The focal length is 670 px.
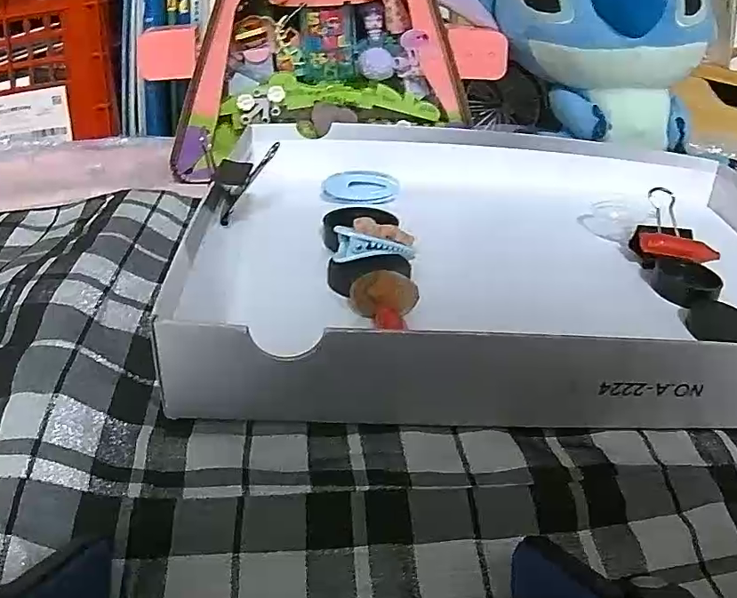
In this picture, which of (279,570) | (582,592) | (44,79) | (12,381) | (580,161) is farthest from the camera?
(44,79)

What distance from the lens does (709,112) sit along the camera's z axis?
0.49m

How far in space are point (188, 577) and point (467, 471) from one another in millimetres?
81

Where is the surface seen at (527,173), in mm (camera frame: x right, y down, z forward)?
(94, -75, 383)

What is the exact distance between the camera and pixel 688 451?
0.19 m

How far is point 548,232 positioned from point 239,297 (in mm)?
162

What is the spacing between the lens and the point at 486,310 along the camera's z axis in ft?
0.84

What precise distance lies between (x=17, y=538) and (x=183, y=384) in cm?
6.6

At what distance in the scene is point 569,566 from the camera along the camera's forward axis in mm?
117

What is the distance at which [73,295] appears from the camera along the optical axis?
22.8cm

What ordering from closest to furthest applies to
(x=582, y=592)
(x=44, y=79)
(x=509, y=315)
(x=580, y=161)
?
(x=582, y=592)
(x=509, y=315)
(x=580, y=161)
(x=44, y=79)

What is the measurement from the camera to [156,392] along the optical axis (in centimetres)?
19.9

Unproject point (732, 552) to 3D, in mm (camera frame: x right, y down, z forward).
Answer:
(102, 66, 154)

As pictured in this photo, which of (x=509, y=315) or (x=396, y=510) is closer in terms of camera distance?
(x=396, y=510)

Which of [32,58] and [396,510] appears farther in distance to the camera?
[32,58]

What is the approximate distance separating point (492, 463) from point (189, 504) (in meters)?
0.08

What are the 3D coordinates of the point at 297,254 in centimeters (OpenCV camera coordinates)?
(-3.0, -1.9, 28.4)

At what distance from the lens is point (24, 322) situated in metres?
0.21

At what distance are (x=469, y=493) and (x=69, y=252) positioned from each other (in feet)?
0.65

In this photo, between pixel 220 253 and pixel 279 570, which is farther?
pixel 220 253

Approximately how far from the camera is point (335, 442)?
0.19 meters

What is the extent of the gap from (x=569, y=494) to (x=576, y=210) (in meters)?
0.22

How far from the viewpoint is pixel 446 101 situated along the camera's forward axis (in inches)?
15.11
